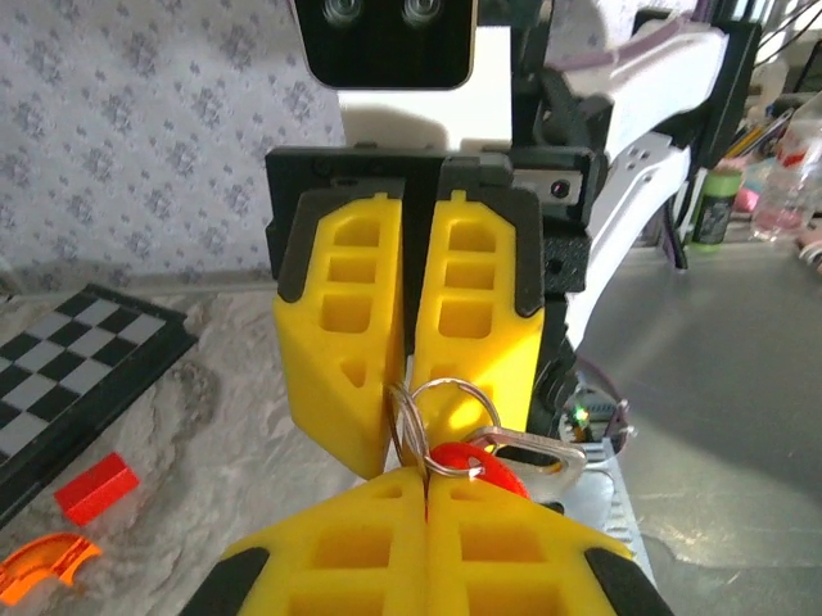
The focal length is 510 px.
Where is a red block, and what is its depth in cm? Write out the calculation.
Location: (109, 480)
Opposite edges: (84, 473), (108, 506)
Size in pixels = √((108 − 84)² + (506 − 473)²) = 41 px
True size ≈ 3.8 cm
Depth = focal length × true size ÷ size in pixels = 510 × 3.8 ÷ 41 = 47.3 cm
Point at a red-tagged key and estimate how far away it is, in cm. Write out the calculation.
Location: (452, 454)
Opposite edges: (437, 446), (520, 480)
Size in pixels = √((520 − 437)² + (480 − 446)²) = 90 px
True size ≈ 1.6 cm
Depth = focal length × true size ÷ size in pixels = 510 × 1.6 ÷ 90 = 9.1 cm
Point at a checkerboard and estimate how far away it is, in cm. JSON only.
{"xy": [81, 365], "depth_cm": 56.1}
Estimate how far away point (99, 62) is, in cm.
58.6
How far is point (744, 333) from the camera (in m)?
0.59
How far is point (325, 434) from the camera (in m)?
0.10
